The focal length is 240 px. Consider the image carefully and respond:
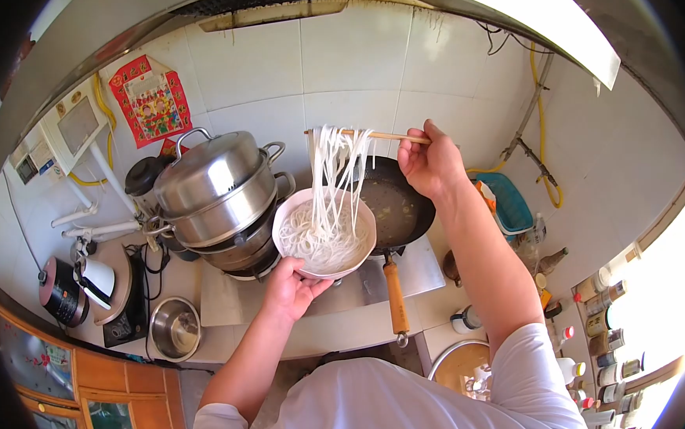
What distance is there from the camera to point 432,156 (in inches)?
12.86

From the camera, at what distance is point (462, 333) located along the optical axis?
667 mm

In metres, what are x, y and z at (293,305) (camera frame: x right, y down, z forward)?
(-0.083, 0.152, 0.381)

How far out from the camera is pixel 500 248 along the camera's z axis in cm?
27.7

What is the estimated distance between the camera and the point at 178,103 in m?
0.542

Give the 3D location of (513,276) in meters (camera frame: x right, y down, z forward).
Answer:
(0.235, 0.083, 0.261)

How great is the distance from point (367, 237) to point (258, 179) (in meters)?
0.249

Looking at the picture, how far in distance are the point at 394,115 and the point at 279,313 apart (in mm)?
682

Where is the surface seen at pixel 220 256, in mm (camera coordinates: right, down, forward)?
(-304, 101, 536)

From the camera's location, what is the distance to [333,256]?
1.473ft

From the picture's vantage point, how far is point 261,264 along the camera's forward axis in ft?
2.143

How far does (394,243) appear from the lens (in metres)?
0.641

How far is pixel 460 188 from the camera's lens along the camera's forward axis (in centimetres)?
30.2

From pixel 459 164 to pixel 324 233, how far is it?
274 millimetres

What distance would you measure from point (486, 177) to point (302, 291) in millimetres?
960

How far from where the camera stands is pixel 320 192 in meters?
0.413

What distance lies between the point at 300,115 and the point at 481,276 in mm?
646
